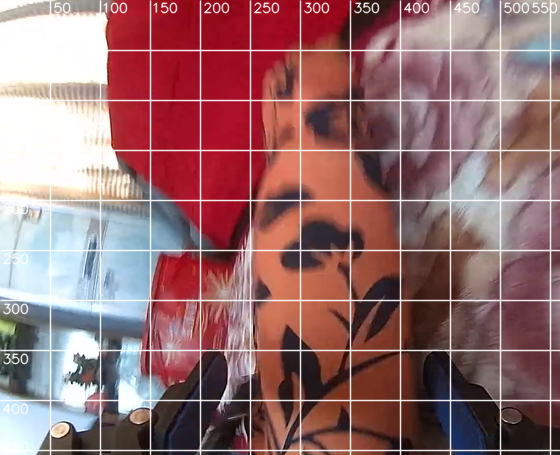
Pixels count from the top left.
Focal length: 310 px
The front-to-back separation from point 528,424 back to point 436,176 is 0.10 m.
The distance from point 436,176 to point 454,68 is 0.08 m.
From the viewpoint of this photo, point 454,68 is 0.15 m away.
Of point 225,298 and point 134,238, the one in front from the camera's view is point 225,298.
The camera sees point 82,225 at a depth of 1.36 m.
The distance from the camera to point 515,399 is 0.07 m.
